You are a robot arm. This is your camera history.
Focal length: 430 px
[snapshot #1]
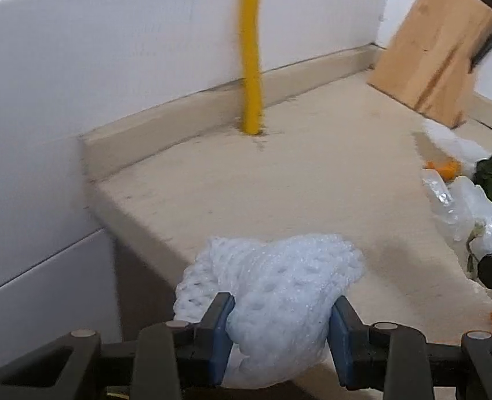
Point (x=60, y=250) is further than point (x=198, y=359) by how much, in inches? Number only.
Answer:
12
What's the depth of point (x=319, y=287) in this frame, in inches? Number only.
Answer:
5
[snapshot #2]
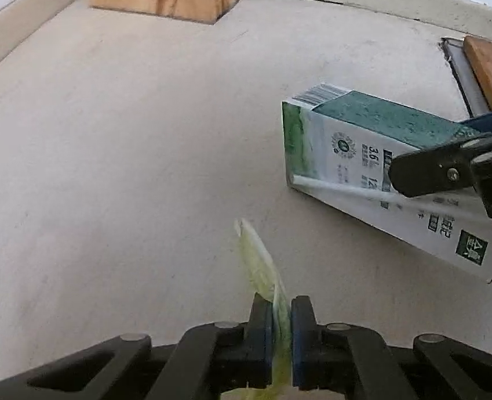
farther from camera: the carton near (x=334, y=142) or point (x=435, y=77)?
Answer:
point (x=435, y=77)
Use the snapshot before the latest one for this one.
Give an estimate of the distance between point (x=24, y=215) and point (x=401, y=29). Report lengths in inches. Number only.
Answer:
22
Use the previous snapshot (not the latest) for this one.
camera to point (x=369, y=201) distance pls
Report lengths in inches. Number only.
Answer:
16
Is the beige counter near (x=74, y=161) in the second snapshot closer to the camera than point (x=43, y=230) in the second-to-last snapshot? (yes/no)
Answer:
yes
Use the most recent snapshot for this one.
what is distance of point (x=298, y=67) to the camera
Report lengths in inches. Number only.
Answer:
15
